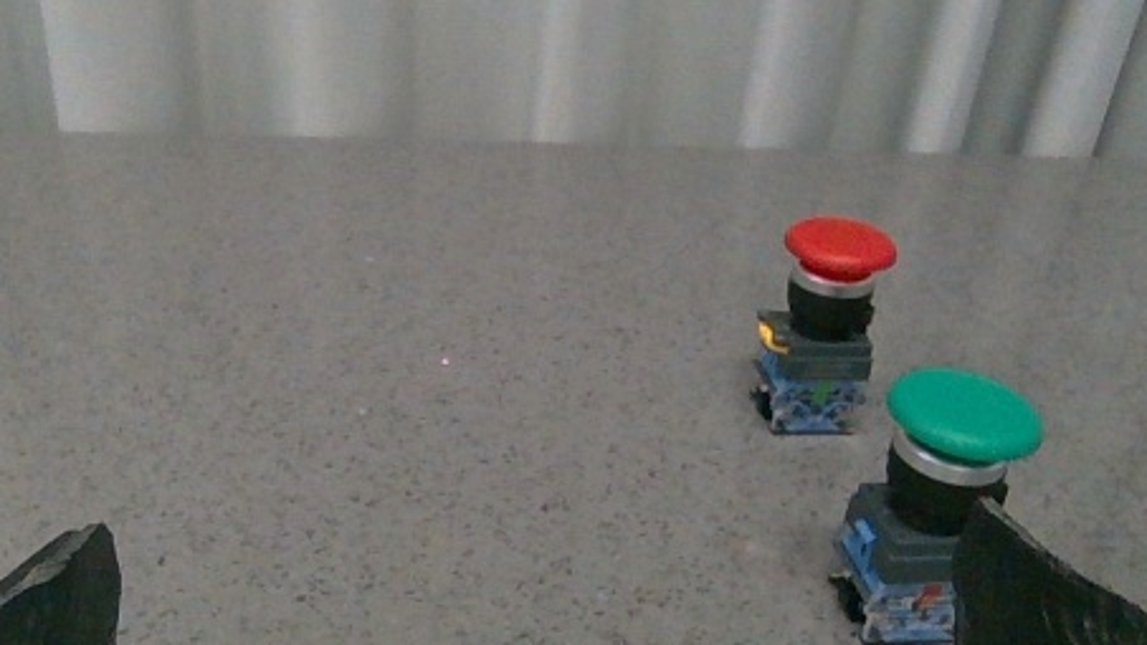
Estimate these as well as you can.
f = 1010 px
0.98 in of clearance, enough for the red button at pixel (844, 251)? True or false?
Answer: false
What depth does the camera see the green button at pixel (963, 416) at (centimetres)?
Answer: 26.1 cm
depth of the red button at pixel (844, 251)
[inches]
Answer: 13.8 in
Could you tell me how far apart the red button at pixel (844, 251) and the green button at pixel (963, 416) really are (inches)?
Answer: 4.1 in
